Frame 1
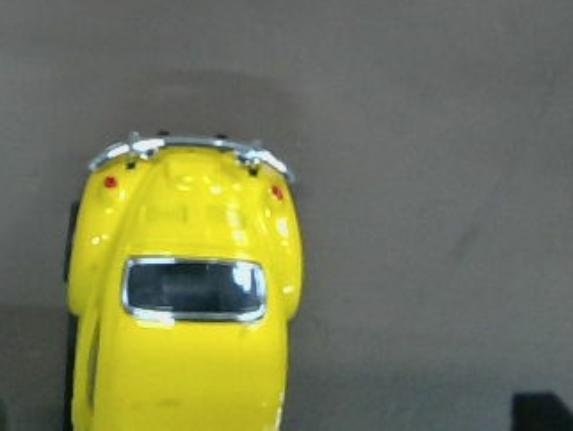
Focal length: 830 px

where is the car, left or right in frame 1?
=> left
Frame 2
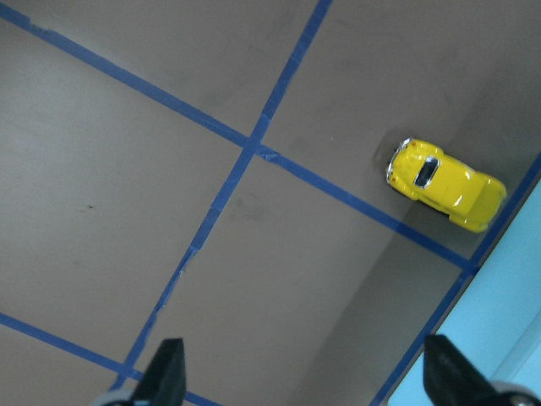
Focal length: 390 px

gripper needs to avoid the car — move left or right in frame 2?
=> left
